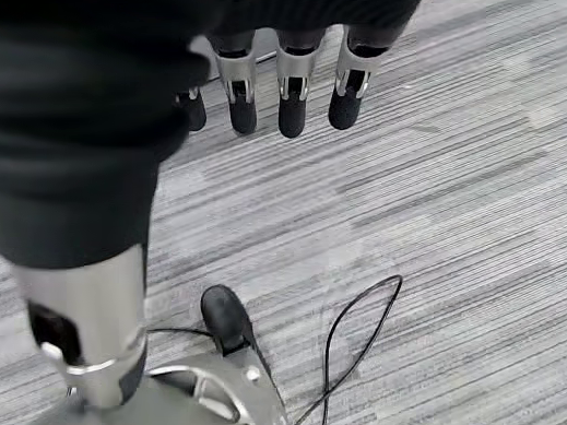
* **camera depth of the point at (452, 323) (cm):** 62.1
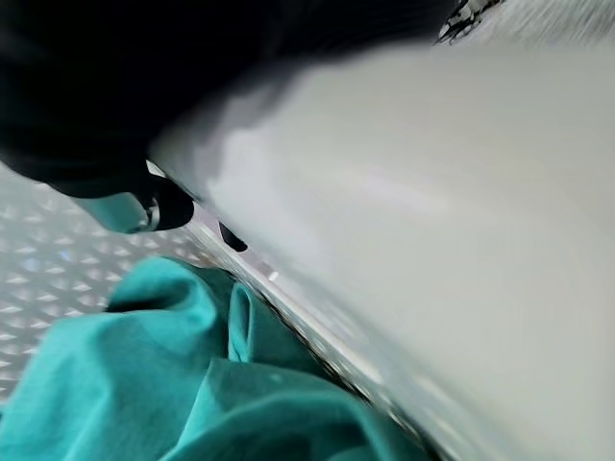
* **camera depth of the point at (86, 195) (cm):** 8.5
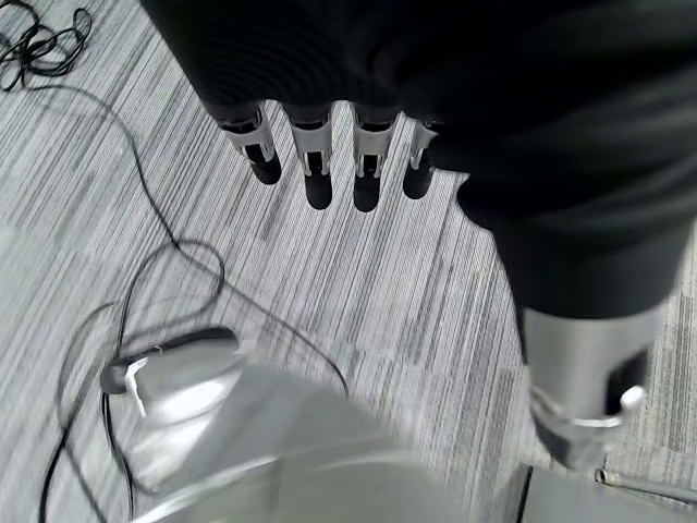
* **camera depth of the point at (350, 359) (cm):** 58.9
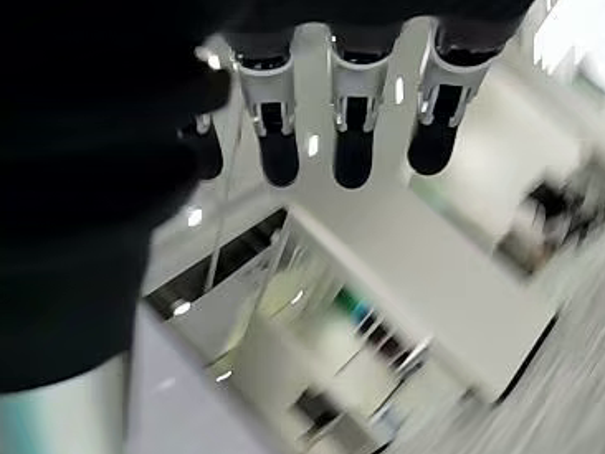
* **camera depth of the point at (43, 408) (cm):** 8.0
